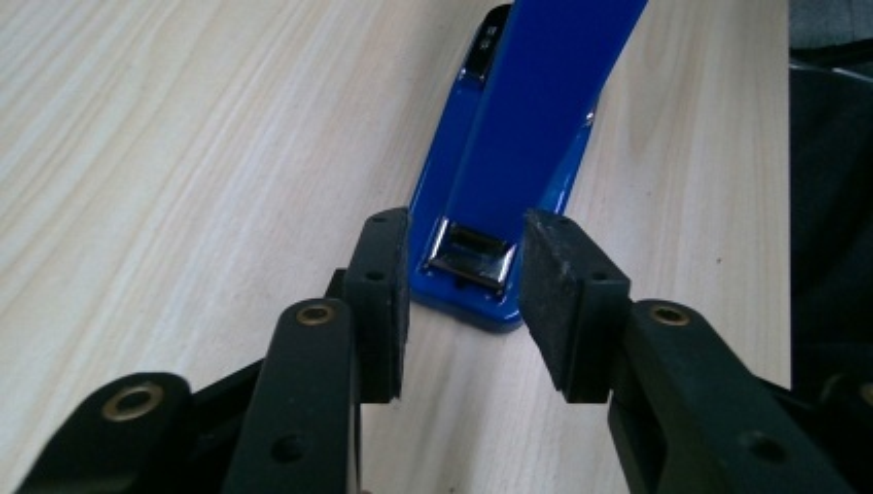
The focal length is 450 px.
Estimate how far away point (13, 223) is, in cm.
15.0
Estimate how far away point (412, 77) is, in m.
0.187
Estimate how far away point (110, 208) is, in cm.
15.4
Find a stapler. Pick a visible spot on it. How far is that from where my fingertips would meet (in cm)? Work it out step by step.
Where the fingertips would meet: pixel (476, 255), depth ≈ 11.2 cm
Stapler: pixel (513, 128), depth ≈ 12.0 cm
Ahead = object depth − fingertip depth = 12.0 − 11.2 = 0.8 cm
Right of the fingertips ≈ 1.1 cm
Down from the fingertips ≈ -3.4 cm
Total distance = √(ahead² + right² + down²) = √(0.8² + 1.1² + (-3.4)²) = 3.7 cm
